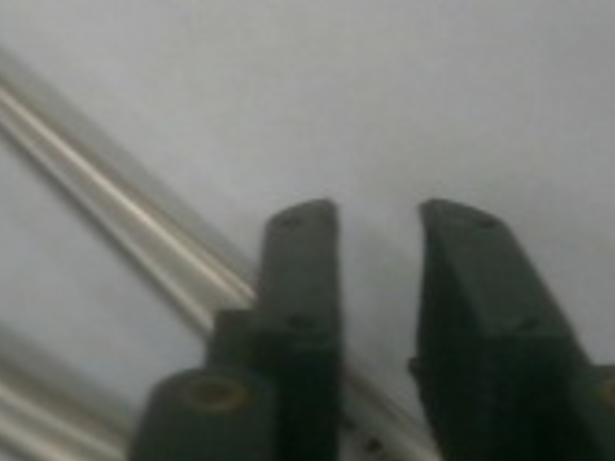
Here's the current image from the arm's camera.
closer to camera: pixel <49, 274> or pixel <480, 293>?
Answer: Pixel <480, 293>
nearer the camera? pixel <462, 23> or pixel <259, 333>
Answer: Pixel <259, 333>
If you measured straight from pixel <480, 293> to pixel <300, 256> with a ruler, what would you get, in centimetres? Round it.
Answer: 2 centimetres
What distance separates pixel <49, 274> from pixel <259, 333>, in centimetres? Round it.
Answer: 6 centimetres
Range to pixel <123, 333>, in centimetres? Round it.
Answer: 13 centimetres
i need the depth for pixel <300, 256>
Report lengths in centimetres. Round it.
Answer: 9 centimetres
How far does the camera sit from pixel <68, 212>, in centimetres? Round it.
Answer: 13 centimetres
